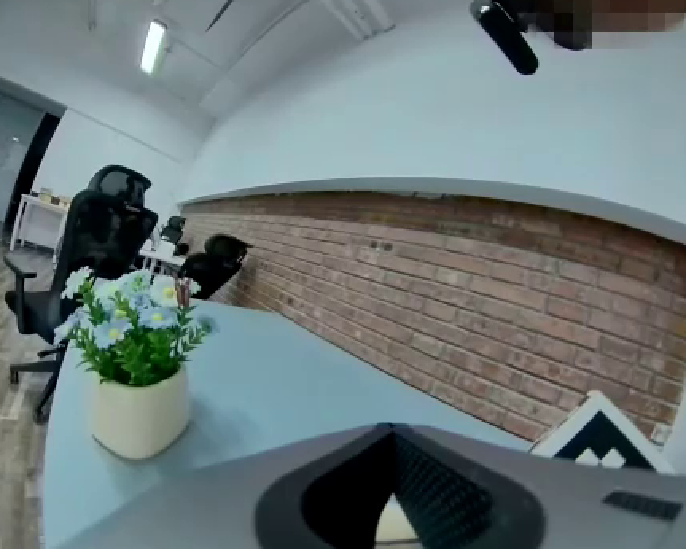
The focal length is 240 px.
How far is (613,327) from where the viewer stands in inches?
14.56

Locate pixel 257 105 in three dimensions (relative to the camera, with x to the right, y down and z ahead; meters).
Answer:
(-0.991, -1.838, 2.406)

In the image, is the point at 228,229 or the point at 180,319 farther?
the point at 228,229

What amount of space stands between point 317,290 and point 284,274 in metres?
0.303

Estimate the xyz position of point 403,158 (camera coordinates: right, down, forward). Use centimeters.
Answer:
(20.4, -42.7, 82.1)

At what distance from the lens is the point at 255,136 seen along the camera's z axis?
199.2cm

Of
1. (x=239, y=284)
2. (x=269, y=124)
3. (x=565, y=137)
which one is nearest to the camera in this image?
(x=565, y=137)

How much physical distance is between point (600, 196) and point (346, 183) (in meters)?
0.927

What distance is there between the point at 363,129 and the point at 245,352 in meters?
1.010

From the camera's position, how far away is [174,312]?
0.767 ft

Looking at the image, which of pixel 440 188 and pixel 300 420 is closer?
pixel 300 420

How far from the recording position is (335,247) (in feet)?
3.692

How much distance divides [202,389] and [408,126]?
1.033 metres

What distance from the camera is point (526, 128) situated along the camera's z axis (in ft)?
1.813

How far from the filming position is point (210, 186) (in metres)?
2.414

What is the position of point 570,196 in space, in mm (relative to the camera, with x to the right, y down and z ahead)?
(572, -229, 444)

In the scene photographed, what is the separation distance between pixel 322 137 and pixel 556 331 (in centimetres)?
134.5

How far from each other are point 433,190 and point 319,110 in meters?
1.034

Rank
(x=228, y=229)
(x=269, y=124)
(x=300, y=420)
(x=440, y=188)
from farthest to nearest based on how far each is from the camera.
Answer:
(x=228, y=229) → (x=269, y=124) → (x=440, y=188) → (x=300, y=420)

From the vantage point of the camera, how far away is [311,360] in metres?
0.709

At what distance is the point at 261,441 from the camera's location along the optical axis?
285 millimetres

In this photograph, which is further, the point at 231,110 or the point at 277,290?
the point at 231,110

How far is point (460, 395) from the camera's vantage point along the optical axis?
23.29 inches
